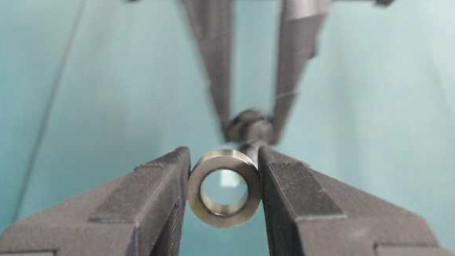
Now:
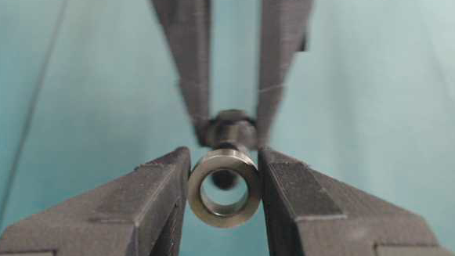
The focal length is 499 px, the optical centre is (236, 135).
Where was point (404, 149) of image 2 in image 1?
[405, 154]
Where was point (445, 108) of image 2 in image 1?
[443, 117]
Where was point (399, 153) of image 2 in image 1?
[400, 159]
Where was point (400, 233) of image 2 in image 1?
on the gripper
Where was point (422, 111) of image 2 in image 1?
[422, 120]
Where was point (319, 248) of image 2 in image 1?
on the gripper
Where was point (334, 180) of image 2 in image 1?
on the gripper
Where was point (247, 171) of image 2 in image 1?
moved
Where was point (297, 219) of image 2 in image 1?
on the gripper
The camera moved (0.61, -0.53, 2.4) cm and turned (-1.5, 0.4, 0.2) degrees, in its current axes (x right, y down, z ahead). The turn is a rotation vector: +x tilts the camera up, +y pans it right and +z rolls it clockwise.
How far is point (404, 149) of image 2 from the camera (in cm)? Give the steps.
Same point in image 1: (405, 154)
Lens distortion: small
Corrected for the turn = (405, 154) rotated by (1.5, -0.4, -0.2) degrees = (401, 140)
Disparity in y = 140 − 149 = -9 px, too small to triangulate
Estimated depth ≈ 33.8 cm
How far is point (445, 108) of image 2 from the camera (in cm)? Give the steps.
Same point in image 1: (443, 117)
Lens distortion: small
Corrected for the turn = (443, 117) rotated by (1.5, -0.4, -0.2) degrees = (439, 103)
Disparity in x = 439 − 445 = -6 px, too small to triangulate
Estimated depth ≈ 36.0 cm
